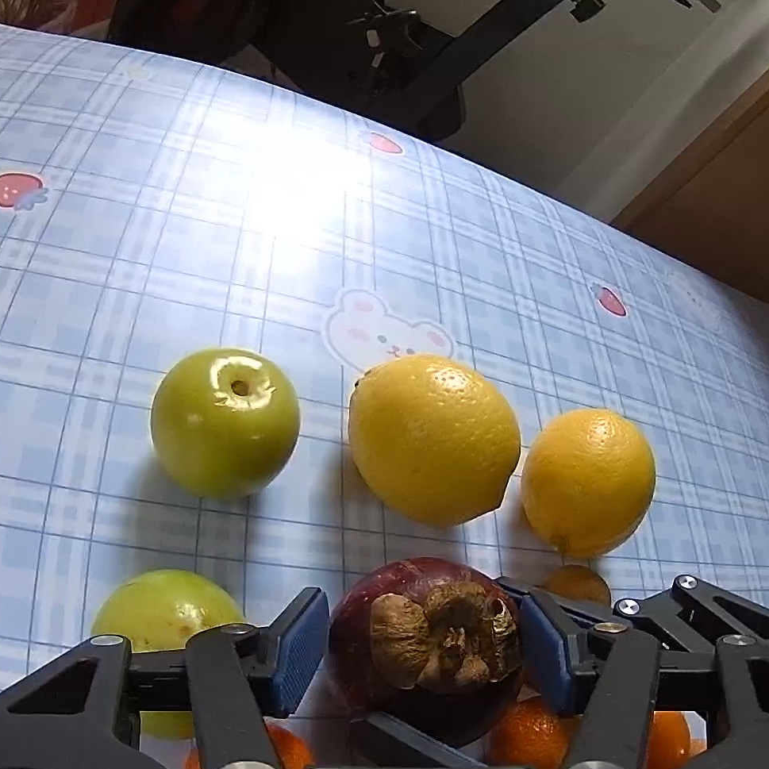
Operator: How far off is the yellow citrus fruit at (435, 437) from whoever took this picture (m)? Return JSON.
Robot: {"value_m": 0.183}
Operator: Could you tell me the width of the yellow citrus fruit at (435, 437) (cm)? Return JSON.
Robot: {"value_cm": 5.9}
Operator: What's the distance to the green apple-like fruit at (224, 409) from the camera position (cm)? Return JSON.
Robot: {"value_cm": 15.7}
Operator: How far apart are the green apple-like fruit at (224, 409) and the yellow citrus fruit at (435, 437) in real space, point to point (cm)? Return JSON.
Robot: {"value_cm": 6.5}
